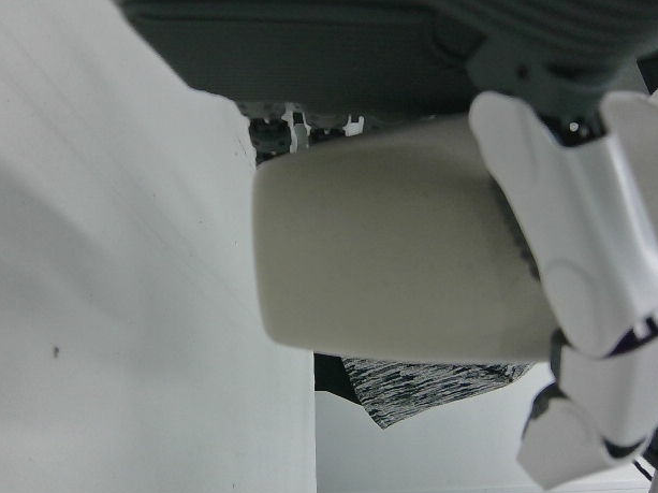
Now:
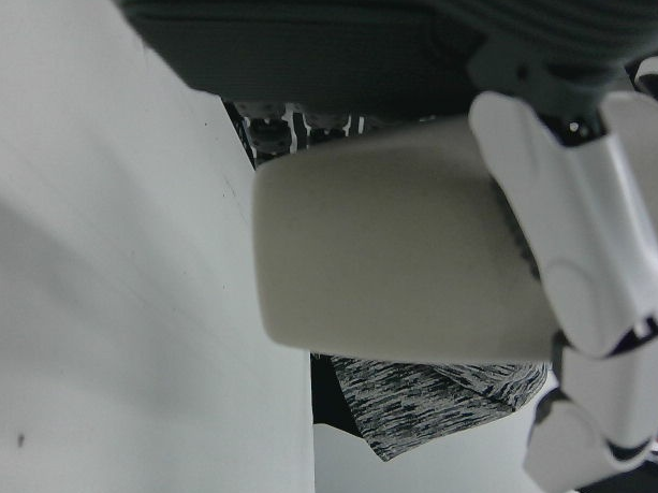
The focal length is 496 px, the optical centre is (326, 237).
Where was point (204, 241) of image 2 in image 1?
[220, 187]
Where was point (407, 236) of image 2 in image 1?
moved
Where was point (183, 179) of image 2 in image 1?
[201, 123]
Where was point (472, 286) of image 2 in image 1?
moved
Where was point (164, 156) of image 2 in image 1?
[185, 96]
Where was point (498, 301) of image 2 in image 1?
moved
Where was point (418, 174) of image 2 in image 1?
moved
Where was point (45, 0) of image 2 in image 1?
out of view
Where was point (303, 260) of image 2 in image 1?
moved
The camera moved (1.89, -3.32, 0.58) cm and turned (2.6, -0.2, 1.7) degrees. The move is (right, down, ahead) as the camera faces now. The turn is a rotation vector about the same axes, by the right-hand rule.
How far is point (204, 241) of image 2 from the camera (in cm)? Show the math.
Same point in image 1: (220, 187)
Lens distortion: small
Without the rotation = (220, 187) rotated by (-2.6, 0.2, -1.7) degrees = (221, 213)
Parallax in y = 213 - 241 = -28 px
Pixels from centre = 213 - 237 = -24 px
Depth = (focal length * move down - pixels from centre * move ahead) / parallax = (496 * (-3.32) - (-24) * 0.58) / (-28) = (-1646.72 - (-13.92)) / (-28) = -1632.8 / (-28) = 58.3 cm
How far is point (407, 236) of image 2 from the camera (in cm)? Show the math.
Same point in image 1: it moved, so can't triangulate
Depth ~ 11.0 cm
